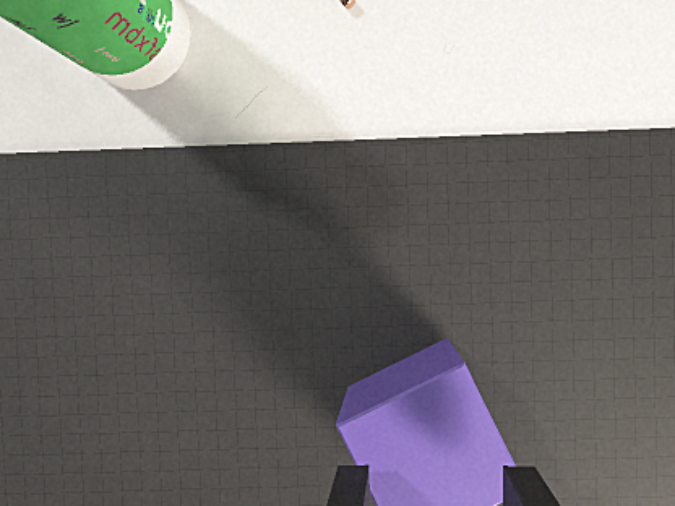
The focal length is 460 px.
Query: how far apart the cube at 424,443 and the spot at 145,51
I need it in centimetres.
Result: 16
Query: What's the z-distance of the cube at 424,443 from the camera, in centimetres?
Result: 14
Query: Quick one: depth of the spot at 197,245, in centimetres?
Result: 19
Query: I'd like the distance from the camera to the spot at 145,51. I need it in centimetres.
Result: 17
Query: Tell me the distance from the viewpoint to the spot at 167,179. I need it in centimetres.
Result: 19
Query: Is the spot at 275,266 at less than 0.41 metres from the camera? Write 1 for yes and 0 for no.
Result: 1
